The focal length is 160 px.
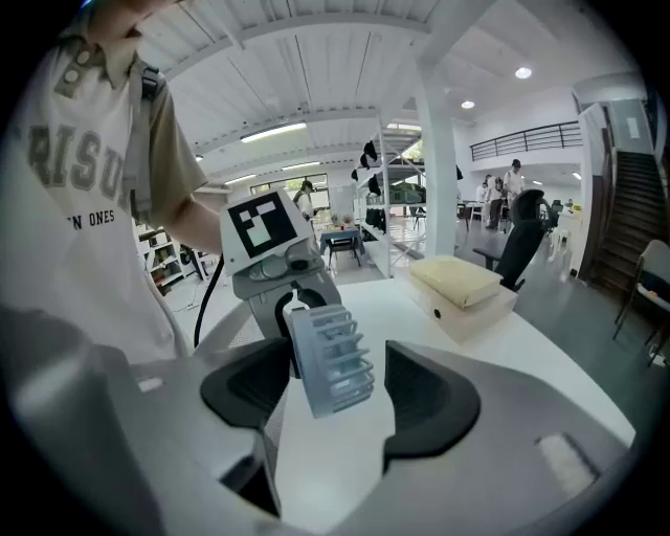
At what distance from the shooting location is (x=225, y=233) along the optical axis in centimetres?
11.8

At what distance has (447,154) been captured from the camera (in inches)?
44.86

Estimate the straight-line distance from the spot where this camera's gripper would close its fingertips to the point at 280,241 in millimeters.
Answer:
92

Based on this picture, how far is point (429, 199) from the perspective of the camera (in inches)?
55.42

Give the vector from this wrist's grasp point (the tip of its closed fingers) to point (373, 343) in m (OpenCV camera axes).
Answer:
(0.080, 0.125, 0.215)

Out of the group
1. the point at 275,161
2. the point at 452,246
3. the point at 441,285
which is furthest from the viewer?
the point at 275,161

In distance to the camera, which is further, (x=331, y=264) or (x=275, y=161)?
(x=275, y=161)

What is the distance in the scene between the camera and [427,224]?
1529mm

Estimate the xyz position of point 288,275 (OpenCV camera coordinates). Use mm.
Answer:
(-54, 13, 160)

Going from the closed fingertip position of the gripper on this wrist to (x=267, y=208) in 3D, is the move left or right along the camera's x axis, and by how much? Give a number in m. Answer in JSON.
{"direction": "left", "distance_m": 0.060}

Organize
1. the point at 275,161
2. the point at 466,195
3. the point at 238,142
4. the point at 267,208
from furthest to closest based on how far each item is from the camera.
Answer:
the point at 466,195 > the point at 275,161 > the point at 238,142 > the point at 267,208

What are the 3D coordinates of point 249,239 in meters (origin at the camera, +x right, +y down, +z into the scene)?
(-0.078, -0.021, 0.125)

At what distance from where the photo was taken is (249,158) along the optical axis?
3.735m

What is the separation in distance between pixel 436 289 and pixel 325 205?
5506 millimetres

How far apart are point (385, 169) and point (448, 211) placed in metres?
0.753

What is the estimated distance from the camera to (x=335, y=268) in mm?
2731

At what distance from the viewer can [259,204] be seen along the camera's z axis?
0.130m

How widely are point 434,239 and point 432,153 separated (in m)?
0.840

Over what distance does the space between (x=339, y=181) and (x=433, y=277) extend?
18.365 feet

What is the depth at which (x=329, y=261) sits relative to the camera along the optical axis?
2751 mm

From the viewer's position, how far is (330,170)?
499.3 centimetres

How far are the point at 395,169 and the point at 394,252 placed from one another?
1542mm

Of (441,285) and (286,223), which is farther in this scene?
(441,285)

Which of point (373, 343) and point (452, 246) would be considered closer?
point (373, 343)

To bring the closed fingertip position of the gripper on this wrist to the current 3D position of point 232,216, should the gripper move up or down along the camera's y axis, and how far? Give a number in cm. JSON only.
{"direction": "up", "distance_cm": 9.5}

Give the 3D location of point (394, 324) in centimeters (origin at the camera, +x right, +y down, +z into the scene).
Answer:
(13.5, 15.2, 36.8)

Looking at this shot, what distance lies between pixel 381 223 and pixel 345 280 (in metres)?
0.991
